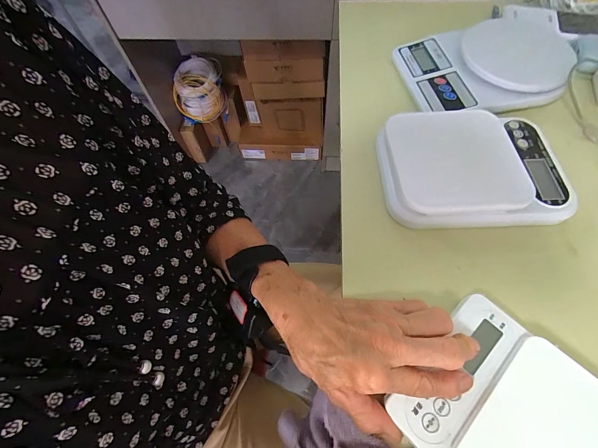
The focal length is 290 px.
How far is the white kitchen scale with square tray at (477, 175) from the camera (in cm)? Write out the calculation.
Edge pixels: (379, 173), (560, 167)
Physical size ~ 20.5 cm
Apparent size = sqrt((560 - 379)**2 + (173 - 167)**2) = 181 px
Distance from the camera = focal length * physical size / apparent size = 290 * 20.5 / 181 = 32.8 cm
